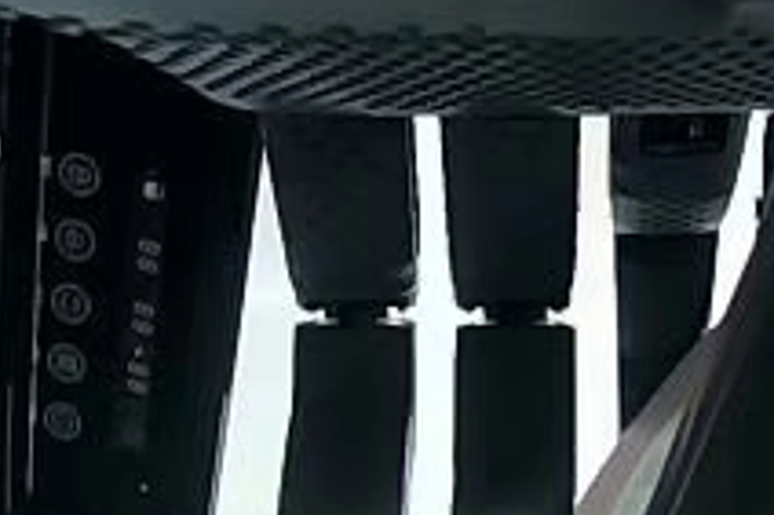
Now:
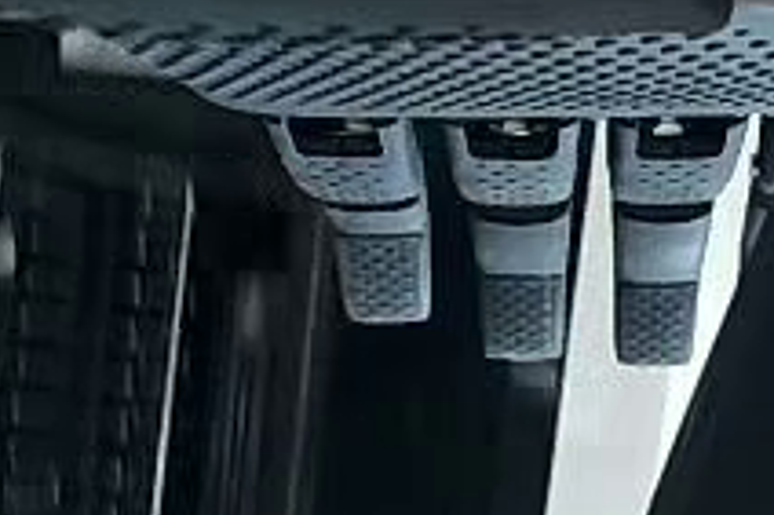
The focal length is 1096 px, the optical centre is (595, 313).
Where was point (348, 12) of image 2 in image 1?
on the gripper
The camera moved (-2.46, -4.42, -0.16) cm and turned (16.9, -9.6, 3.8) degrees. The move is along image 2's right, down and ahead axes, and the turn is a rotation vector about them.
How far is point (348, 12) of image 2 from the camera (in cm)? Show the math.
Match in image 1: it moves with the camera, so can't triangulate
Estimated depth ≈ 6.1 cm
